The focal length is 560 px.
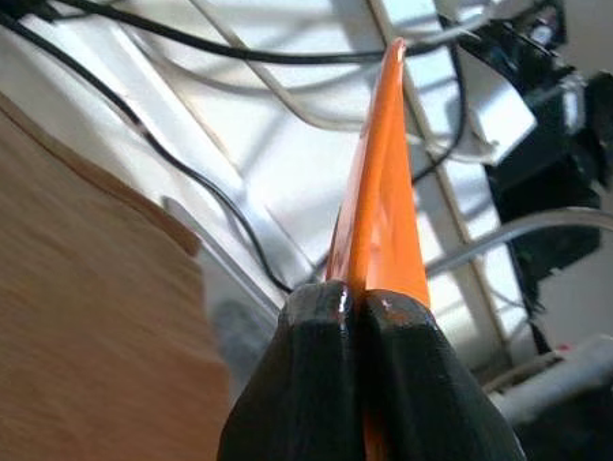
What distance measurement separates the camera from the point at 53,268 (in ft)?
0.700

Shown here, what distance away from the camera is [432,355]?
7.1 cm

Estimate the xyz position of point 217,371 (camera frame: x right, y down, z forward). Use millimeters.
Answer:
(-50, 79, 302)

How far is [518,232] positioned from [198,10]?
14.44 inches

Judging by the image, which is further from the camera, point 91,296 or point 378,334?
point 91,296

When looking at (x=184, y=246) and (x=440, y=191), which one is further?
(x=440, y=191)

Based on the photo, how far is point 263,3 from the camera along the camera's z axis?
1.266 feet

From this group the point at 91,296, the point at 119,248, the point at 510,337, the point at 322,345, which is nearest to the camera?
the point at 322,345

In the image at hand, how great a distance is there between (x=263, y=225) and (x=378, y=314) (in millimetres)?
449

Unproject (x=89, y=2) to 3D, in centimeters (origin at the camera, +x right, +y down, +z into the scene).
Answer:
(-11.9, -12.5, 30.5)

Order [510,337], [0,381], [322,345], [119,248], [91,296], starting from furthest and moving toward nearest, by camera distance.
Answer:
[510,337] > [119,248] > [91,296] > [0,381] > [322,345]

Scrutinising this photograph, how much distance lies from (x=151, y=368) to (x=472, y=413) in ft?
0.651

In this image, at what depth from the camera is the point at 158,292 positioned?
0.291 meters

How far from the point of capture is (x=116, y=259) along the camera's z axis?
265 mm

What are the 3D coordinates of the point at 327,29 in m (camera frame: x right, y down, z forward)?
(0.016, -0.150, 0.419)

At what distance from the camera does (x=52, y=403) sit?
6.83 inches

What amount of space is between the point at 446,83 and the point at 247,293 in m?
0.235

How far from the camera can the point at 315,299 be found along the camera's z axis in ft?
0.281

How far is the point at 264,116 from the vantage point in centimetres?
45.9

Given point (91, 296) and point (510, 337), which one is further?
point (510, 337)

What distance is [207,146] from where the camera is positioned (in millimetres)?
456

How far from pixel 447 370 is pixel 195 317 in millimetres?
261

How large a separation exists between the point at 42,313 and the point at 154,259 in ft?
0.380
